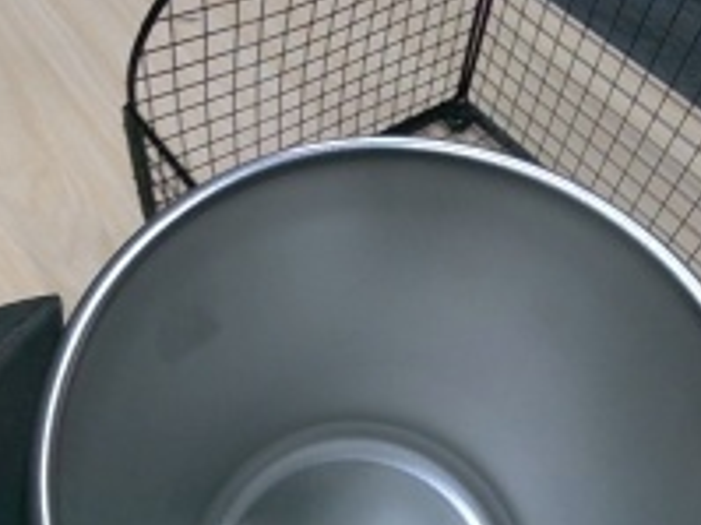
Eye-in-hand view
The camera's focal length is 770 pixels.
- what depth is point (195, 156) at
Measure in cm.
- approximately 42.2 centimeters
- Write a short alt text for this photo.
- A round grey metal object with a shiny rim sits in front of a black wire basket on a pale wood-grain surface.
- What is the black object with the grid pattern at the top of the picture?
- A wire mesh basket
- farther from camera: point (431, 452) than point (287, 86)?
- no
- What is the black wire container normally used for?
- It is normally used for holding or storing things.
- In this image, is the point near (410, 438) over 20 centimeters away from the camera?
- no
